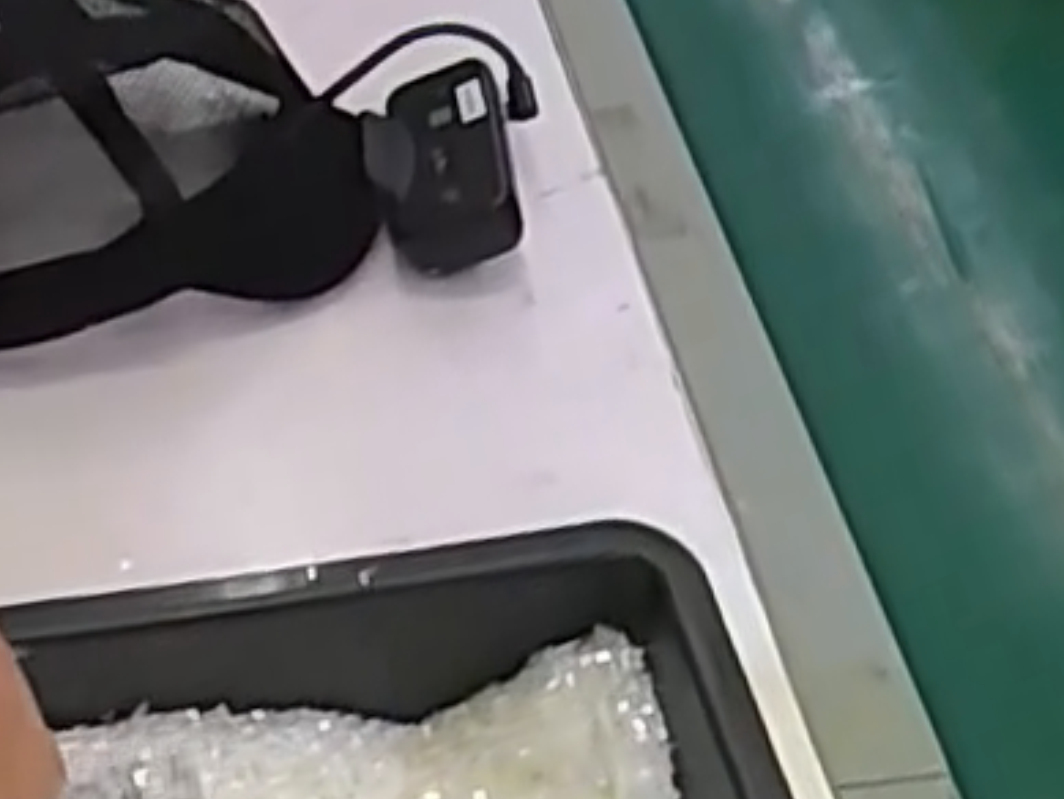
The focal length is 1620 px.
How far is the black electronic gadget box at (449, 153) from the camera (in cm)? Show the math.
Edge pixels: (429, 73), (463, 269)
Real size ≈ 8.3 cm
Size in pixels = √((463 - 429)² + (269 - 73)²) = 199 px
Depth = focal length · real size / size in pixels = 1620 · 8.3 / 199 = 67.6 cm
